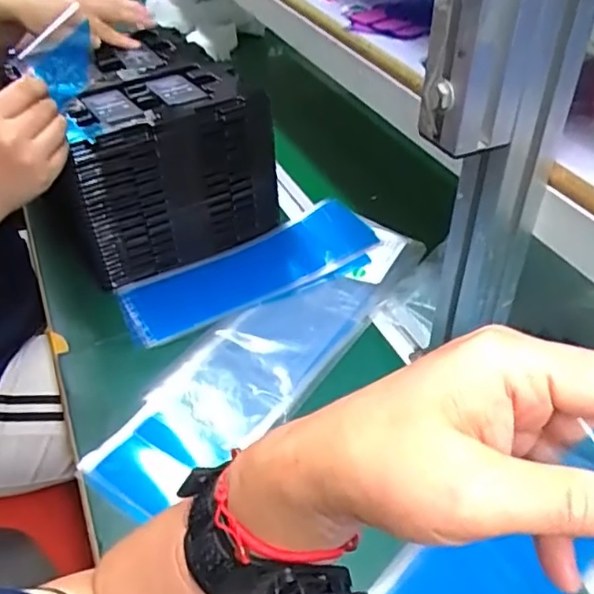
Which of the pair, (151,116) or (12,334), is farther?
(12,334)

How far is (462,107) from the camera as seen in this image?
32.9cm

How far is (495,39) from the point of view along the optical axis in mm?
310

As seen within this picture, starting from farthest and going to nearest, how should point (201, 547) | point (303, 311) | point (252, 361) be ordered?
point (303, 311)
point (252, 361)
point (201, 547)

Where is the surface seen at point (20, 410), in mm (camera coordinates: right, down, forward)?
(-309, 127, 676)

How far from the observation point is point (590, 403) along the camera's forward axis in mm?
187

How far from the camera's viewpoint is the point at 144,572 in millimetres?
305

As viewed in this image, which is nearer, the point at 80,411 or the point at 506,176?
the point at 506,176

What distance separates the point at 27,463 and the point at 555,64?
659mm

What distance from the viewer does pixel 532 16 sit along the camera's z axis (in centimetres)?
31.1

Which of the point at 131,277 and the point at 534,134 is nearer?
the point at 534,134

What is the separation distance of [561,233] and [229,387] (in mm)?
297

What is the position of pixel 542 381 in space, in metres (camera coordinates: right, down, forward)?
(0.075, 0.026, 0.186)

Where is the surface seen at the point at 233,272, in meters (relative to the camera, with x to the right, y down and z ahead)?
(-0.070, -0.027, 0.663)

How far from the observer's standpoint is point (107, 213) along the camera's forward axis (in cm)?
57.8

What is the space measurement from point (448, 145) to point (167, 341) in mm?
337

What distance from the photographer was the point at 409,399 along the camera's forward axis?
0.639 feet

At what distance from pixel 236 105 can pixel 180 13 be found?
0.696 m

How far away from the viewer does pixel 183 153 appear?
58.8cm

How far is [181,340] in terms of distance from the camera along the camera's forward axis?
0.579 metres

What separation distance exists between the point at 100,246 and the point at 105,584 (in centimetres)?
34.8

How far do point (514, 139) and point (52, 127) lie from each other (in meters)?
0.353

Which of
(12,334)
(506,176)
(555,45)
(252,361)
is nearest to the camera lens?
(555,45)
